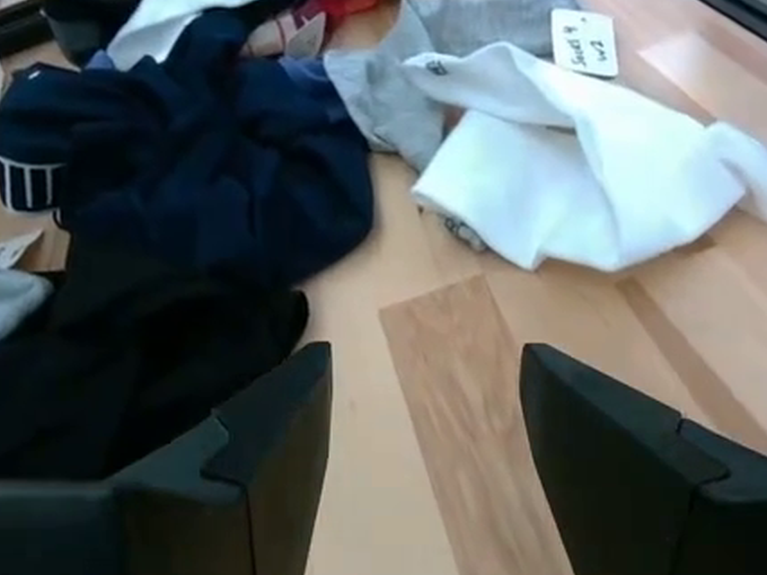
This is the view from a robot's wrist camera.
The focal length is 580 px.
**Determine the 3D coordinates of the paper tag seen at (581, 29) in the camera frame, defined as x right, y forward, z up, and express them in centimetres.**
(11.3, 32.2, 13.3)

